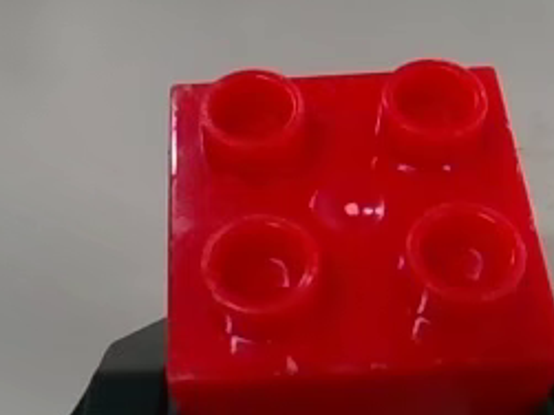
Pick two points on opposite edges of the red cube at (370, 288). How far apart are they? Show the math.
Actual size ≈ 3.2 cm
Edges: (168, 301), (549, 278)
Apparent size = sqrt((549 - 168)^2 + (301 - 278)^2) = 382 px
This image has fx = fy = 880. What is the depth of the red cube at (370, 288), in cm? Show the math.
Depth = focal length * actual size / apparent size = 880 * 3.2 / 382 = 7.4 cm
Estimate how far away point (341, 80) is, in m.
0.08
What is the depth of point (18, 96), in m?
0.13
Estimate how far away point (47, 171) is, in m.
0.12
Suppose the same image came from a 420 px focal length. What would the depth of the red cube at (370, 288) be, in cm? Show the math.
Depth = focal length * actual size / apparent size = 420 * 3.2 / 382 = 3.5 cm
